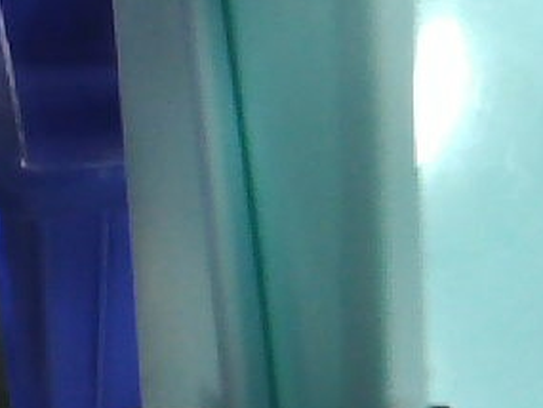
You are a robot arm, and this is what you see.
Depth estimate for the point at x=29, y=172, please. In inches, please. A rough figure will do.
15 inches
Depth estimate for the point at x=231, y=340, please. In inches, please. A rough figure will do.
4 inches
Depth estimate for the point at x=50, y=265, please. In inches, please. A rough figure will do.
17 inches
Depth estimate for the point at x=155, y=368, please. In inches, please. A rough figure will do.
8 inches
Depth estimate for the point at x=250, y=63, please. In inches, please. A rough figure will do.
4 inches
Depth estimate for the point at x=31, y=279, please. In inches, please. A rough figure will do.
17 inches
